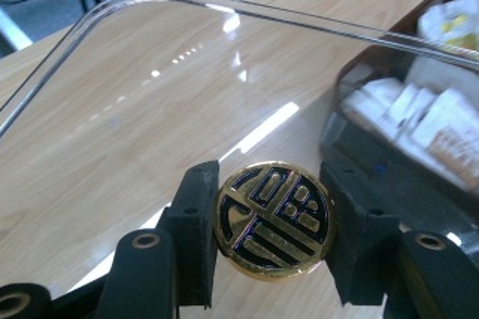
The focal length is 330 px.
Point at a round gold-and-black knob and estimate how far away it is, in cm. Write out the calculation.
Position in the image: (275, 219)
Edges: (274, 161), (274, 278)
Apparent size = 278 - 161 = 117 px
True size: about 3.4 cm
Depth = focal length * true size / apparent size = 330 * 3.4 / 117 = 9.6 cm
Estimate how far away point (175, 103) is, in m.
0.304
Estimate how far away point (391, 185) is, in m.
0.214
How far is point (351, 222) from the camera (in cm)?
8.0
